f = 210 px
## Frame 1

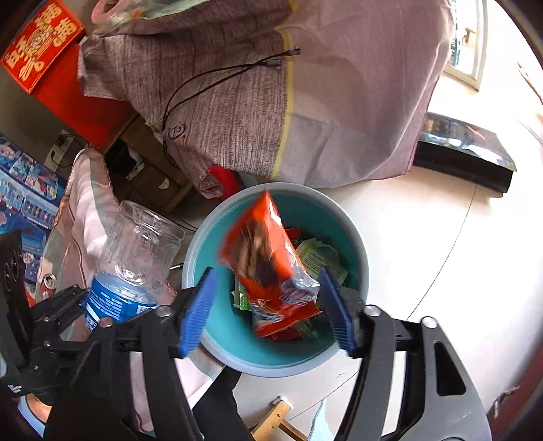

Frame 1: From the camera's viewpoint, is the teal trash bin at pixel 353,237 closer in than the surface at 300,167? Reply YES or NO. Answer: YES
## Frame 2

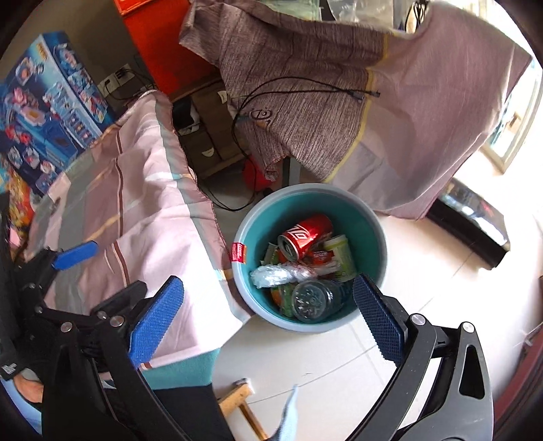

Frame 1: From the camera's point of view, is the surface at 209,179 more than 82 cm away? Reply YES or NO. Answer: NO
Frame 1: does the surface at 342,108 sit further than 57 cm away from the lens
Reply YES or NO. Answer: NO
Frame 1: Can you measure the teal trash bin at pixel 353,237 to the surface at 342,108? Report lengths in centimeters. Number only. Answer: 23.9
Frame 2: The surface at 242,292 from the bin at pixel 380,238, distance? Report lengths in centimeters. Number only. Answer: 21.7
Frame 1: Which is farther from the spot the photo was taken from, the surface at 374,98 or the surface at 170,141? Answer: surface at 170,141
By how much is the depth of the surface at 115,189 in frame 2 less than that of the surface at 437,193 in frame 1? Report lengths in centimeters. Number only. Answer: 18.6
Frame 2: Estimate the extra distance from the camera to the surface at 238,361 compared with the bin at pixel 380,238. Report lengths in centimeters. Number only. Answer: 31.3
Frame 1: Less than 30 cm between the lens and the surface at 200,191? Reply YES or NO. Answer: NO
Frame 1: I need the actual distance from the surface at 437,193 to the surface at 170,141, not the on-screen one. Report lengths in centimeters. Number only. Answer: 81.8
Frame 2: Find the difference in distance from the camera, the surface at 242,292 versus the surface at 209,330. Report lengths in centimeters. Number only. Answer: 6.9
